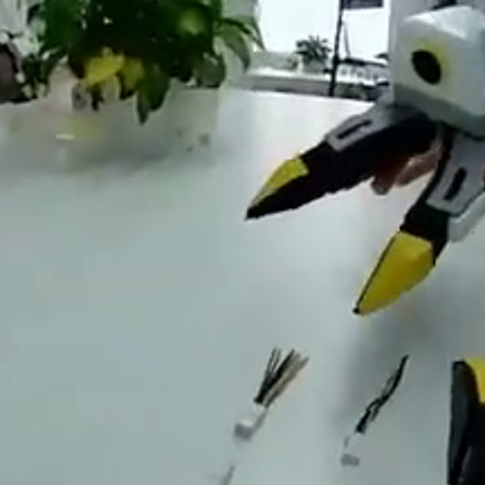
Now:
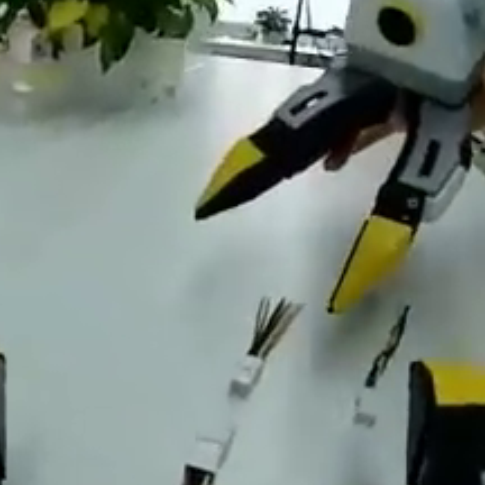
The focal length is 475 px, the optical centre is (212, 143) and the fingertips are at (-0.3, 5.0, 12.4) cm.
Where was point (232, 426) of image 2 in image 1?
[232, 461]
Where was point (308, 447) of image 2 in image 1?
[301, 480]
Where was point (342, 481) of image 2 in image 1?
out of view
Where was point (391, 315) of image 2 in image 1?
[390, 363]
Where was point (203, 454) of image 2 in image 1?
[204, 484]
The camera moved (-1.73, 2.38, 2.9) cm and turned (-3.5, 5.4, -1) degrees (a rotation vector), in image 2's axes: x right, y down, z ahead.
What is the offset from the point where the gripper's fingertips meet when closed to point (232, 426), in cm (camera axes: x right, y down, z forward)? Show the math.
Same point in image 1: (232, 461)
Lens distortion: noticeable, but triangulation still works here
With the camera's turn undone = (232, 461) rotated by (3.5, -5.4, 1) degrees = (182, 421)
Shift in x = 182 - 232 = -50 px
Pixels from centre = 182 - 212 = -30 px
Depth = (focal length * move right - pixels from centre * move ahead) / shift = (475 * (-1.73) - (-30) * 2.9) / (-50) = (-821.75 - (-87)) / (-50) = -734.75 / (-50) = 14.7 cm
Right of the camera ≈ 0.7 cm
Down from the camera ≈ 10.0 cm
Offset = (right, down, depth) - fingertips = (0.7, 10.0, 14.7) - (-0.3, 5.0, 12.4) = (1.0, 5.0, 2.3) cm
Is that point where the fingertips would close? no
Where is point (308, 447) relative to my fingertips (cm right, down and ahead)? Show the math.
Same point in image 1: (301, 480)
Lens distortion: noticeable, but triangulation still works here
With the camera's turn undone = (301, 480) rotated by (3.5, -5.4, 1) degrees = (247, 435)
Shift in x = 247 - 308 = -61 px
Pixels from centre = 247 - 212 = 35 px
Depth = (focal length * move right - pixels from centre * move ahead) / shift = (475 * (-1.73) - 35 * 2.9) / (-61) = (-821.75 - 101.5) / (-61) = -923.25 / (-61) = 15.1 cm
Right of the camera ≈ 3.6 cm
Down from the camera ≈ 11.6 cm
Offset = (right, down, depth) - fingertips = (3.6, 11.6, 15.1) - (-0.3, 5.0, 12.4) = (3.9, 6.6, 2.7) cm
Is that point where the fingertips would close? no
